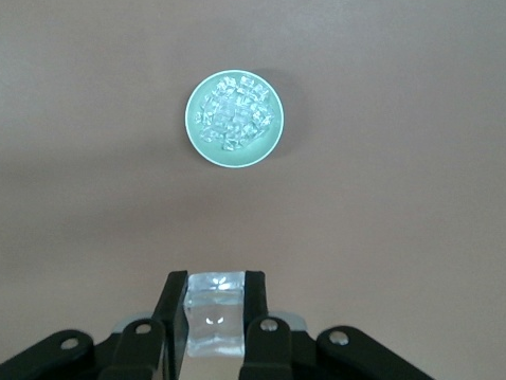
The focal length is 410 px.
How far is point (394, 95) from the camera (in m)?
0.601
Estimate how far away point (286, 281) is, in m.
0.662
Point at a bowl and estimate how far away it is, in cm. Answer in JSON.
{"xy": [193, 116], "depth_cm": 58.2}
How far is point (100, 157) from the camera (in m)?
0.631
